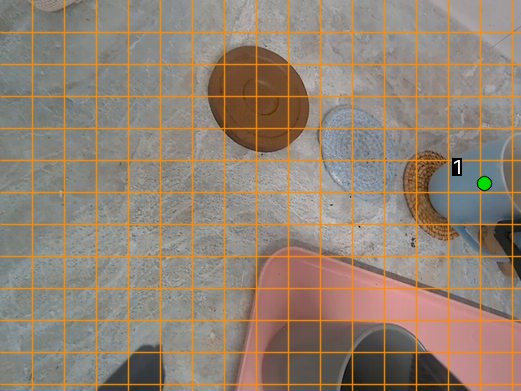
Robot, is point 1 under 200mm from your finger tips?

no

